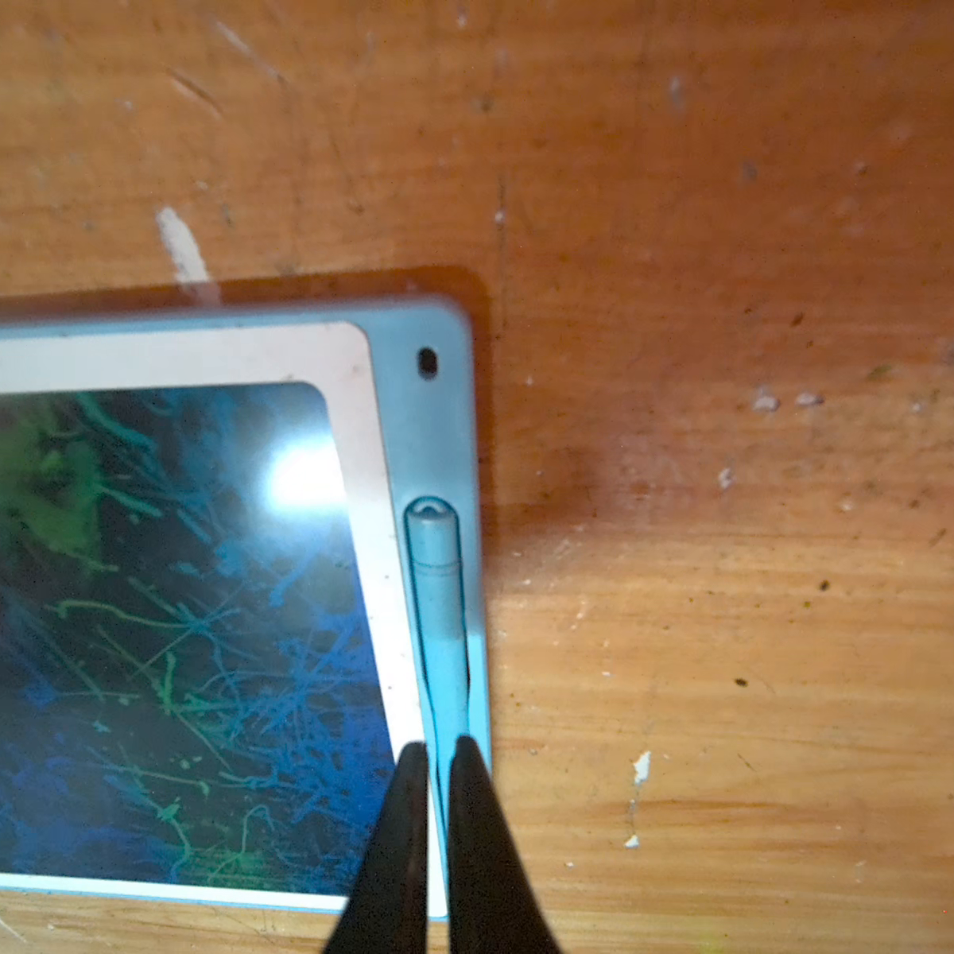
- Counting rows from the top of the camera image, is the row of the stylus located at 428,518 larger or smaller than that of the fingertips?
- Smaller.
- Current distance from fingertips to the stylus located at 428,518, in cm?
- 4.2 centimetres.
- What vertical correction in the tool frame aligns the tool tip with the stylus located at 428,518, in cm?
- 3.7 centimetres up.
